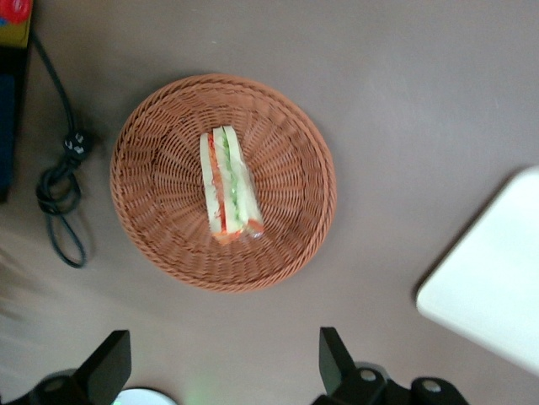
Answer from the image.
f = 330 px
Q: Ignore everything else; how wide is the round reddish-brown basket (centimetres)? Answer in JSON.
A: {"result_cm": 28.8}
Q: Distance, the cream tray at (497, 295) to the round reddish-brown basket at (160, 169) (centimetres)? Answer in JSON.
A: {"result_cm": 55.0}
